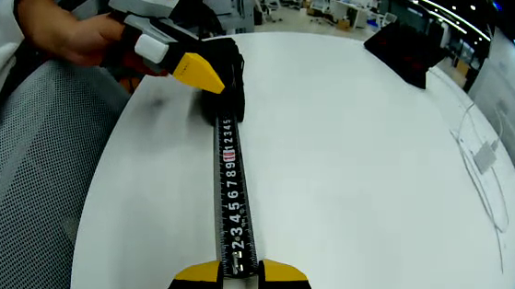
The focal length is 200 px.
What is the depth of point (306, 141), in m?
0.192
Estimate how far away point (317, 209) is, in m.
0.148
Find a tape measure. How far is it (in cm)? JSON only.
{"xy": [231, 201], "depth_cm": 13.1}
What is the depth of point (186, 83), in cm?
17.1
